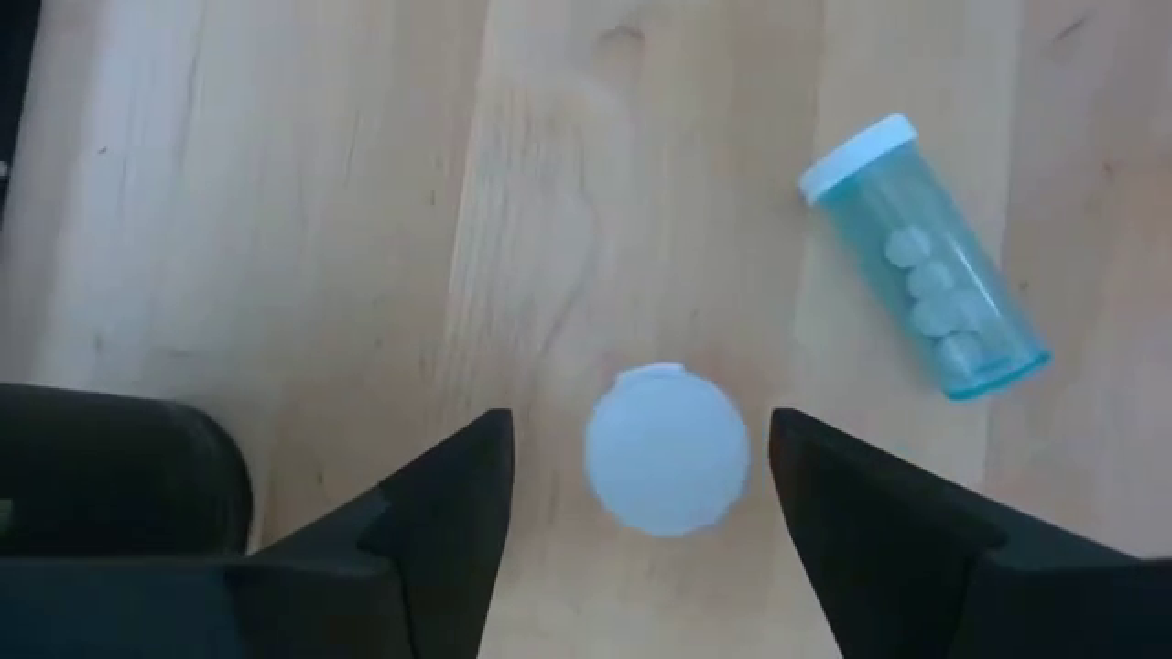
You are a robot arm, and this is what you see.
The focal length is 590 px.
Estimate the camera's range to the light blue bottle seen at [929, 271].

12.8cm

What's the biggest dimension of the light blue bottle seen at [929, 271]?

6.1cm

